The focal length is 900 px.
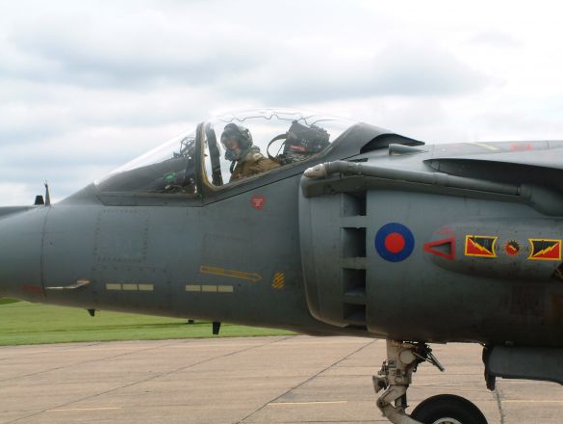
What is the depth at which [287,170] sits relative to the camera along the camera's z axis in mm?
6998

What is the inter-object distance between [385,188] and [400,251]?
18.6 inches

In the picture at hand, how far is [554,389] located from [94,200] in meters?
7.12

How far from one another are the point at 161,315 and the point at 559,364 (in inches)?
123

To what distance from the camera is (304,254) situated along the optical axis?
6.49m

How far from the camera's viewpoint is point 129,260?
7.17m

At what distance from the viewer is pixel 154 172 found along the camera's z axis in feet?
24.4

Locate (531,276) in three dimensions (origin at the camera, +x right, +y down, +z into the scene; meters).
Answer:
(1.69, 0.43, 6.10)

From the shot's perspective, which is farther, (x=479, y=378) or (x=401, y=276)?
(x=479, y=378)

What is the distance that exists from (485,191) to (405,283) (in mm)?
854

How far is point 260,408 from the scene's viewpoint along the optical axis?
1104cm

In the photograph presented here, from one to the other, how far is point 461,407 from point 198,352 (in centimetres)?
1181

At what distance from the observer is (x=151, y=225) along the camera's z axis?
283 inches

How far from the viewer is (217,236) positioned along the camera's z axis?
7.02 m

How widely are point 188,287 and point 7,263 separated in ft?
4.99

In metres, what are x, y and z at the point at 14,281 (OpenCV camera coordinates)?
(-2.17, 0.57, 7.34)

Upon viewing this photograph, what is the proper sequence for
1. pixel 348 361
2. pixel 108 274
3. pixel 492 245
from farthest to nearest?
pixel 348 361 > pixel 108 274 > pixel 492 245

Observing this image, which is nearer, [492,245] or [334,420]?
[492,245]

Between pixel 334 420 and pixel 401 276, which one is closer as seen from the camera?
pixel 401 276

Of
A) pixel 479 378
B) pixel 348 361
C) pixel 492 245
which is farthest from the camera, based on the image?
pixel 348 361

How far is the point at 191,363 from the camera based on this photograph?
53.4 ft

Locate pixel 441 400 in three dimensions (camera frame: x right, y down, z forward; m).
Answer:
(1.25, 1.47, 7.05)

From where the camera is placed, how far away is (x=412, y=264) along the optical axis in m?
6.31
